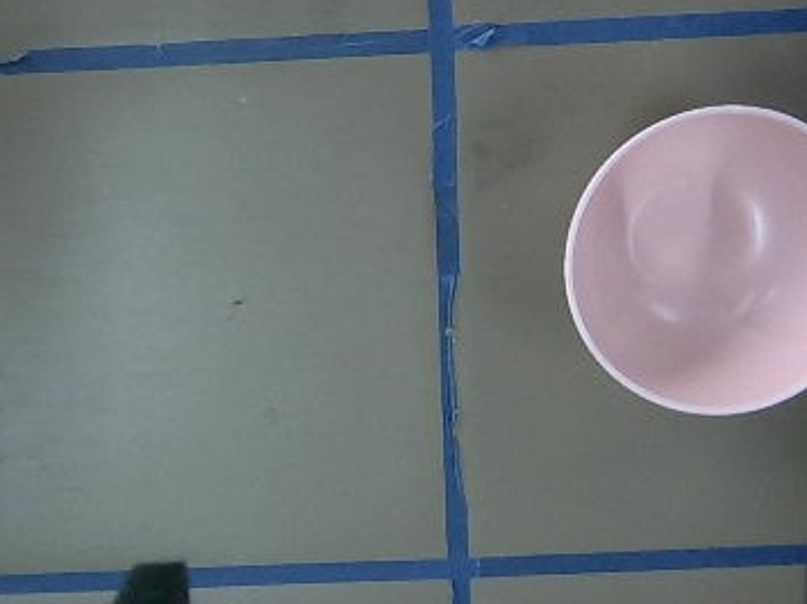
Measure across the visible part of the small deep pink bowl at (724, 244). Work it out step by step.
True size ≈ 12.0 cm
Opposite edges: (722, 107), (722, 414)
Size in pixels = 414 - 107 = 307 px
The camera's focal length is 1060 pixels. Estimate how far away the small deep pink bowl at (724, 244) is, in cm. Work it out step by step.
Depth = focal length * true size / size in pixels = 1060 * 12.0 / 307 = 41.4 cm
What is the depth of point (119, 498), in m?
0.47
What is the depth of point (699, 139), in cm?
42.4
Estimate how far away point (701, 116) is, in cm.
40.4
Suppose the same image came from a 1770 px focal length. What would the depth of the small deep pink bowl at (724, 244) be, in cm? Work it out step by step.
Depth = focal length * true size / size in pixels = 1770 * 12.0 / 307 = 69.2 cm
